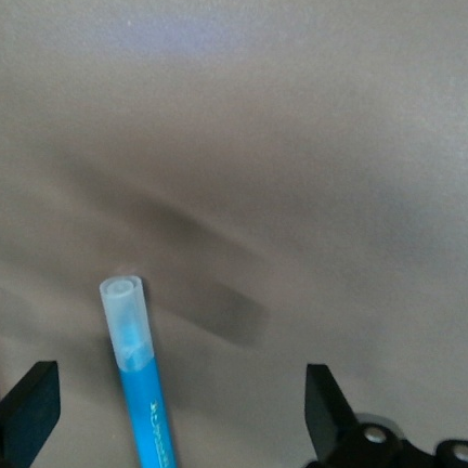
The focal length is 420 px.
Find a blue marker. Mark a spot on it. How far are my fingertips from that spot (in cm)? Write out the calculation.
Where the fingertips would meet: pixel (187, 374), depth: about 16.4 cm
Blue marker: pixel (121, 293), depth: about 15.4 cm
Ahead = object depth - fingertip depth = 15.4 - 16.4 = -1.0 cm
Right of the fingertips: about -2.3 cm
Down from the fingertips: about -3.3 cm
Total distance = sqrt(ahead^2 + right^2 + down^2) = sqrt((-1.0)^2 + (-2.3)^2 + (-3.3)^2) = 4.1 cm
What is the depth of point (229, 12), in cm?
12.3
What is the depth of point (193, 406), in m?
0.184
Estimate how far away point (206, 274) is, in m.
0.158
